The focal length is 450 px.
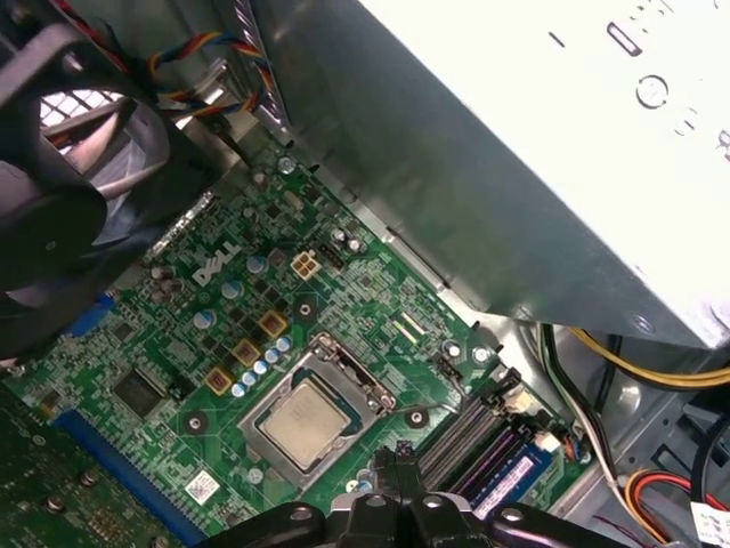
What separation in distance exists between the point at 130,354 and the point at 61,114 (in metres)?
0.119

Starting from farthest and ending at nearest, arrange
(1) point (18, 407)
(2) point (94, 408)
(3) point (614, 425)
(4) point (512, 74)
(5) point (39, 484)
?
(3) point (614, 425) > (2) point (94, 408) > (1) point (18, 407) > (5) point (39, 484) > (4) point (512, 74)

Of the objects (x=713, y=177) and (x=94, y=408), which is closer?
(x=713, y=177)

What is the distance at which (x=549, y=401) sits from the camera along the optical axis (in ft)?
0.756

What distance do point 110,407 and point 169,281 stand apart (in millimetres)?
68

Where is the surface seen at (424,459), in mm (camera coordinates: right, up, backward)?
(29, -87, -217)

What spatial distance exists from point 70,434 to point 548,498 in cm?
22.9

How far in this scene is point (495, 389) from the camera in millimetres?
215

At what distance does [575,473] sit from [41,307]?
0.244 meters

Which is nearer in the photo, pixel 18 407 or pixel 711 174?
pixel 711 174

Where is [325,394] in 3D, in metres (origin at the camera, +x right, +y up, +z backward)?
(-0.019, -0.054, -0.214)

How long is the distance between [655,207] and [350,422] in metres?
0.167

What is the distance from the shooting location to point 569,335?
236 millimetres

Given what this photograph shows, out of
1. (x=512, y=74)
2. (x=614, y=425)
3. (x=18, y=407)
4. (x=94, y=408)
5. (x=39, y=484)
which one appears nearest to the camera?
(x=512, y=74)

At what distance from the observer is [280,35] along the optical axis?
12.8cm

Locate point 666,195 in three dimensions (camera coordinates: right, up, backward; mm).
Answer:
(55, 15, -82)

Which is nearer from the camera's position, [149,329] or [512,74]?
[512,74]

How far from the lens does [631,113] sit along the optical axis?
8.2 centimetres

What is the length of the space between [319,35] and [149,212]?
0.305 ft

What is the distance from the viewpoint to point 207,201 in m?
0.219

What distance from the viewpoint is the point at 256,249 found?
220 mm

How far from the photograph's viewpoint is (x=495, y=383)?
0.224 m

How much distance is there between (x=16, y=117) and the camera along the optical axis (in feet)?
0.298
